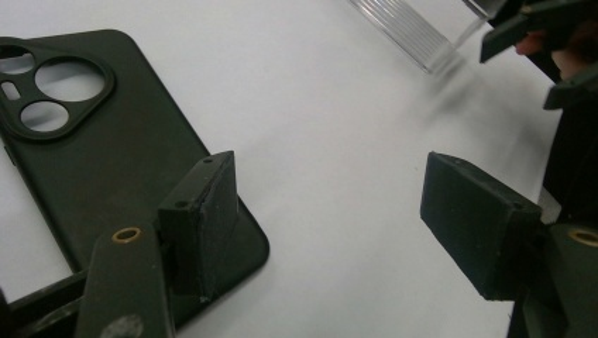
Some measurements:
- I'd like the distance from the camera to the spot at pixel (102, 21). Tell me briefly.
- Roughly 191 mm from the viewpoint.
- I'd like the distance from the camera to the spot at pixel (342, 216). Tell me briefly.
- Roughly 194 mm from the viewpoint.
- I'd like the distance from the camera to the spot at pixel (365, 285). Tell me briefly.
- Roughly 179 mm from the viewpoint.
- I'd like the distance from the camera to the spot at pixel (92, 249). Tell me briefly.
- Roughly 127 mm from the viewpoint.
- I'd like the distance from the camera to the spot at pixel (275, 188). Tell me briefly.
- Roughly 185 mm from the viewpoint.
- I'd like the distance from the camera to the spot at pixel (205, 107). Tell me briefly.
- Roughly 192 mm from the viewpoint.
